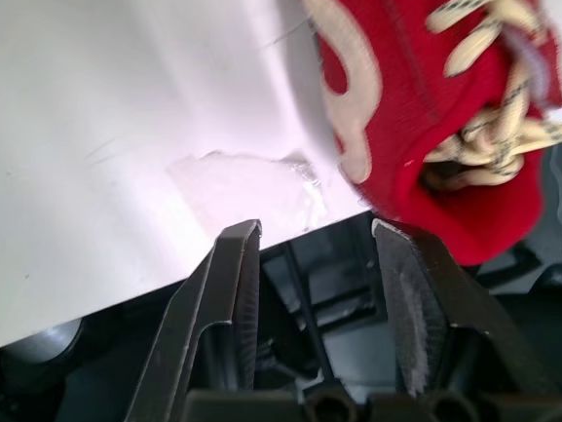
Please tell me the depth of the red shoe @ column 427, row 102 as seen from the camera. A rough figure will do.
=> The red shoe @ column 427, row 102 appears at a camera distance of 4 inches.
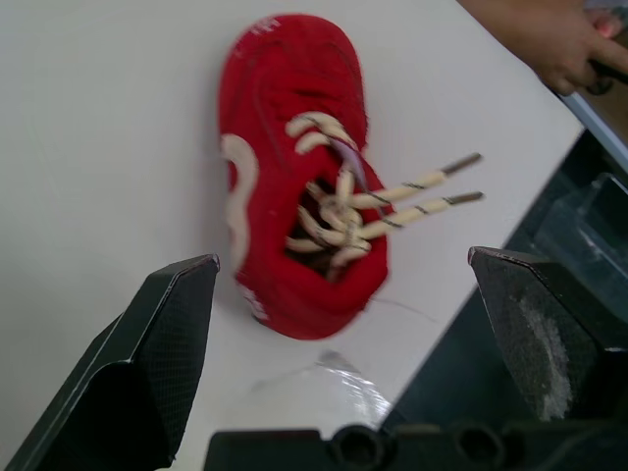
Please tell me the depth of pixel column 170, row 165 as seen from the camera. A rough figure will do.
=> Pixel column 170, row 165 appears at a camera distance of 7 inches.
